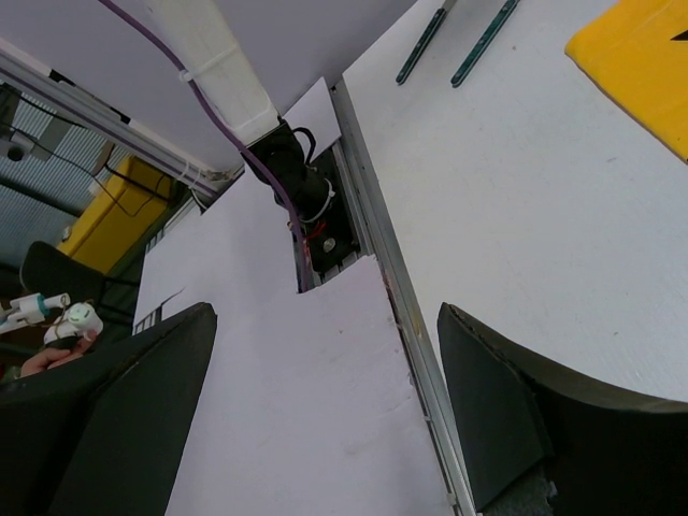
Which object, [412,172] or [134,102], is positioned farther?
[134,102]

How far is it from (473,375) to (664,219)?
0.274 meters

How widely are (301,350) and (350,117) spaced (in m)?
0.360

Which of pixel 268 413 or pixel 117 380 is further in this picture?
pixel 268 413

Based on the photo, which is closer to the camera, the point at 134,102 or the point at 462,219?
the point at 462,219

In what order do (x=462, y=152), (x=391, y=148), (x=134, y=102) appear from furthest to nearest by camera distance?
(x=134, y=102) > (x=391, y=148) > (x=462, y=152)

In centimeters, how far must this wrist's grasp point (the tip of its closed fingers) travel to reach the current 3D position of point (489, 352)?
6.5

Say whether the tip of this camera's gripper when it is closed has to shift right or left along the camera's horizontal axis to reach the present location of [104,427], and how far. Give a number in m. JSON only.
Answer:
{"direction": "left", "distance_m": 0.040}

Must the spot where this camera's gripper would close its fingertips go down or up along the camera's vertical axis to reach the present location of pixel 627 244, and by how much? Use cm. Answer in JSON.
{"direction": "up", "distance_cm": 3.1}

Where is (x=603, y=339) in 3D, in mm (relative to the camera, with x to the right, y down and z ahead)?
(181, 52, 292)

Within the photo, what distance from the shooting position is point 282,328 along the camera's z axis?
541 mm

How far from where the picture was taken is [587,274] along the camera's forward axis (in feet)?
1.036

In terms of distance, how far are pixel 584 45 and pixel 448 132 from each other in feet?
0.491

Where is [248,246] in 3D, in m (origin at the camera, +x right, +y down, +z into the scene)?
(-0.157, -0.029, 0.691)

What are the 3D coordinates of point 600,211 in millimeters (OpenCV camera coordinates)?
(201, -42, 328)

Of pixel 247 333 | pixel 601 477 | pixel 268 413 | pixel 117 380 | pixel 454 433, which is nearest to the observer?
pixel 601 477

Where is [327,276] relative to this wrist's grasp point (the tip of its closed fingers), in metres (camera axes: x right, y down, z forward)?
(-0.015, -0.001, 0.372)

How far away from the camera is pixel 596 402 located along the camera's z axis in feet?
0.208

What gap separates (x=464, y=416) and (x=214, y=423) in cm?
52.0

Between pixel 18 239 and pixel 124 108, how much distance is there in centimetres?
365.2

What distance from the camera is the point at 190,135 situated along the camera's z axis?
0.795 m

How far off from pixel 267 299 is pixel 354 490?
0.958ft

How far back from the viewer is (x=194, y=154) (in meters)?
0.825

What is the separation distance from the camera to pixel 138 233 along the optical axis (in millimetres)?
3160

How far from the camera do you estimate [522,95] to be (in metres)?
0.429

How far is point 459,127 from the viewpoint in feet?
1.553

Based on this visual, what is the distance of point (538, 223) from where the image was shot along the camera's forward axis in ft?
1.184
